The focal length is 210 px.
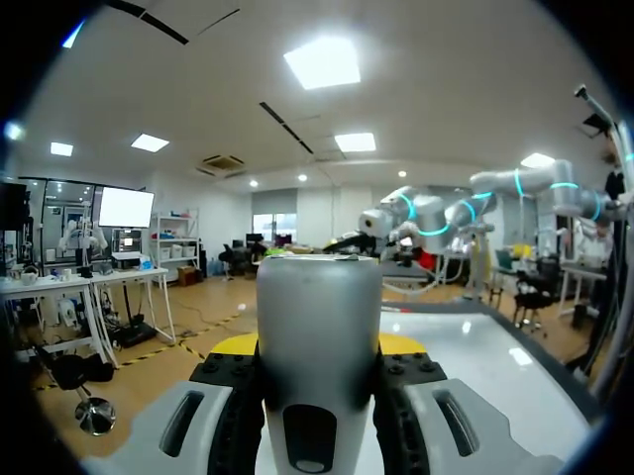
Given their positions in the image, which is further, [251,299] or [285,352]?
[251,299]

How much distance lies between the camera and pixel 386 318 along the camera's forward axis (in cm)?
65.2

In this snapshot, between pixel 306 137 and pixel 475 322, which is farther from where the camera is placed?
pixel 306 137

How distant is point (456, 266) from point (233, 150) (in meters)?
5.232

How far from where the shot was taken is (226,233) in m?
5.232

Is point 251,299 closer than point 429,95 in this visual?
No

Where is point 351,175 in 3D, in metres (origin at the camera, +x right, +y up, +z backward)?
(0.669, 1.595, -4.608)

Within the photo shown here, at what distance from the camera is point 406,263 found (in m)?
2.084

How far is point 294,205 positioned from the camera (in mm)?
5385

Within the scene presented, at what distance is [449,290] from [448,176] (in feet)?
8.479

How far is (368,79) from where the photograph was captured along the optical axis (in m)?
1.624

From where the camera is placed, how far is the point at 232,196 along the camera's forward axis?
532.9cm

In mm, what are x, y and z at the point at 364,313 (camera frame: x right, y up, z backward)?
(15, -25, -72)

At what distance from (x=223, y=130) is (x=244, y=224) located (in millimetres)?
3469

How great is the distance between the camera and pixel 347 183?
5.082 meters

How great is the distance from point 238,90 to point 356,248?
228.4cm

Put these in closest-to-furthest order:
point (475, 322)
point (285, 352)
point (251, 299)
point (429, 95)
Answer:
point (285, 352) < point (475, 322) < point (429, 95) < point (251, 299)

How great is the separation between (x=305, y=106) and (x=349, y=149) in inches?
53.93

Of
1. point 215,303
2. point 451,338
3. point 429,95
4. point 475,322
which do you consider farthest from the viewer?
point 215,303

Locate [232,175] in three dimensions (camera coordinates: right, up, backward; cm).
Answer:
(-216.0, 167.4, -453.9)

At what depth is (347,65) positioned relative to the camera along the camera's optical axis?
1.364 meters

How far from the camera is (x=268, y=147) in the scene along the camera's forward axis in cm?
332.7

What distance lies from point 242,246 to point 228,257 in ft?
2.776
